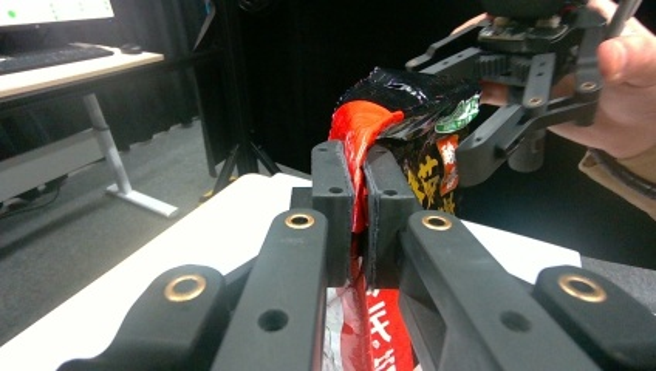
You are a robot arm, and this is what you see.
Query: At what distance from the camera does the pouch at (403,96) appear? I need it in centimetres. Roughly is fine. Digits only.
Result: 12
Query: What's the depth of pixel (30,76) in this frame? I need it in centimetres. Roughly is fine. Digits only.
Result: 101
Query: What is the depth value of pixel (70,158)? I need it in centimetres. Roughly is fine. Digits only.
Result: 151
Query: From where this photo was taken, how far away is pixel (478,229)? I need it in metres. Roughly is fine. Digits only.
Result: 0.51
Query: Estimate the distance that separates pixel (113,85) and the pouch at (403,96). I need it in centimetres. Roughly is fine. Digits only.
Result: 121
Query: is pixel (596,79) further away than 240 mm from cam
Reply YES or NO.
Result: NO
